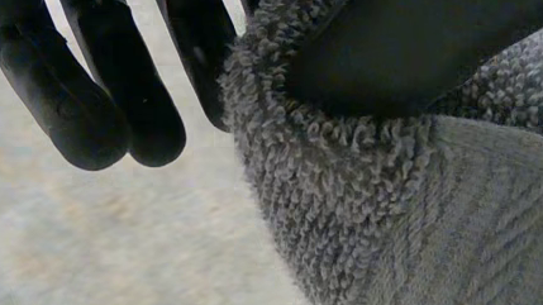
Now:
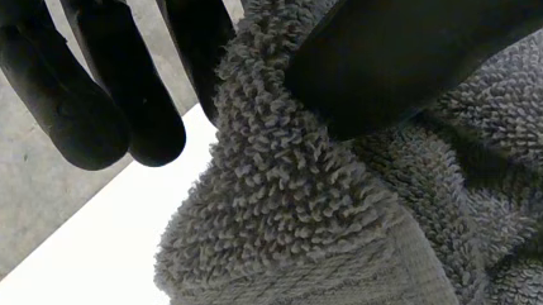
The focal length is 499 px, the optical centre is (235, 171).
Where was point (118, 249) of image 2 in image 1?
out of view
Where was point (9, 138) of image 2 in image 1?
out of view
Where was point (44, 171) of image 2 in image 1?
out of view
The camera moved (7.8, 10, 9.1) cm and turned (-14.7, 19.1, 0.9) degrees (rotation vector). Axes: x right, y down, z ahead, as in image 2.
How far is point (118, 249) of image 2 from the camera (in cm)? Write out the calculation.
In image 1: out of view, so can't triangulate
Depth ≈ 47.5 cm
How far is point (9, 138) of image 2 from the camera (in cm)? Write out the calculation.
In image 1: out of view, so can't triangulate
Depth ≈ 64.4 cm
